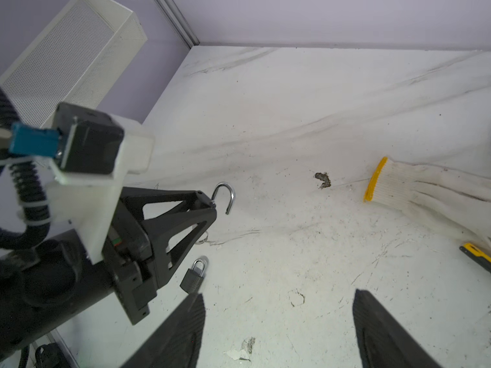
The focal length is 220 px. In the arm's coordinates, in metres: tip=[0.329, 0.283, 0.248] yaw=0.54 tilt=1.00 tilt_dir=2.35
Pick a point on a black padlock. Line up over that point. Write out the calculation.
Black padlock: at (192, 280)
Going straight down, the gripper lands at: (335, 302)
Error right in the image ≈ -0.219 m
Error up in the image ≈ 0.031 m
Image right, in the arm's axes = (cos(yaw), sin(yaw)) = (cos(0.54), sin(0.54)) = (0.858, 0.514)
Image up, in the arm's axes = (-sin(yaw), cos(yaw)) = (-0.514, 0.858)
Move = error right * image right + error up * image up = -0.219 * (0.858, 0.514) + 0.031 * (-0.514, 0.858) = (-0.204, -0.086) m
Goal = tip + move = (0.329, 0.283) + (-0.204, -0.086) = (0.125, 0.197) m
Length of the move = sqrt((-0.204)^2 + (-0.086)^2) = 0.221 m
Already lined up (within 0.02 m)? 0.221 >= 0.02, so no
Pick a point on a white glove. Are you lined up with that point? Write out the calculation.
White glove: at (449, 199)
Going straight down, the gripper lands at: (335, 302)
Error right in the image ≈ 0.155 m
Error up in the image ≈ 0.103 m
Image right, in the arm's axes = (cos(yaw), sin(yaw)) = (cos(0.54), sin(0.54)) = (0.858, 0.514)
Image up, in the arm's axes = (-sin(yaw), cos(yaw)) = (-0.514, 0.858)
Move = error right * image right + error up * image up = 0.155 * (0.858, 0.514) + 0.103 * (-0.514, 0.858) = (0.080, 0.168) m
Goal = tip + move = (0.329, 0.283) + (0.080, 0.168) = (0.409, 0.451) m
Length of the move = sqrt(0.080^2 + 0.168^2) = 0.186 m
Lined up (within 0.02 m)? 0.186 >= 0.02, so no
